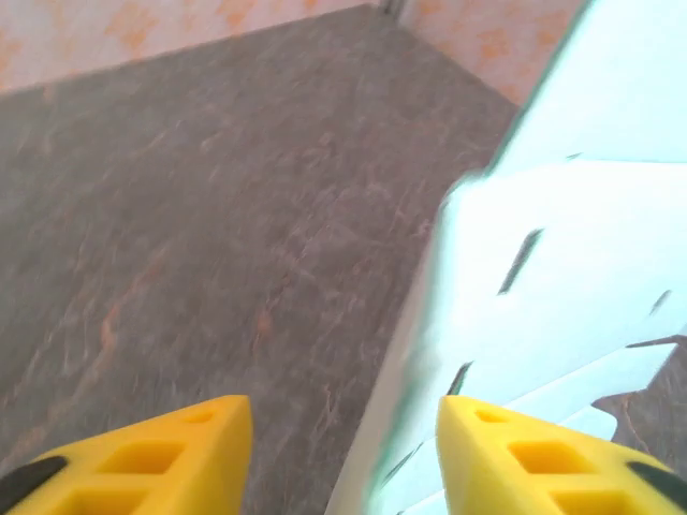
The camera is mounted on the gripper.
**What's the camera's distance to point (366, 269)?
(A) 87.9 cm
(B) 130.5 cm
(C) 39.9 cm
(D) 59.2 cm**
C

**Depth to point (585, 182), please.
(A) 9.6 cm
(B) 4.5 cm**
A

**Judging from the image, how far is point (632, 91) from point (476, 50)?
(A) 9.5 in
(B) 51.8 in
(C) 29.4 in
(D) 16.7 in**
C

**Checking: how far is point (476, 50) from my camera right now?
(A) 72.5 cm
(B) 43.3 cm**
A

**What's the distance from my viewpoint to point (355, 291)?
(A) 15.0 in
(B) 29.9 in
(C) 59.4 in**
A

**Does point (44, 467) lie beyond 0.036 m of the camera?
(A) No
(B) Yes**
B

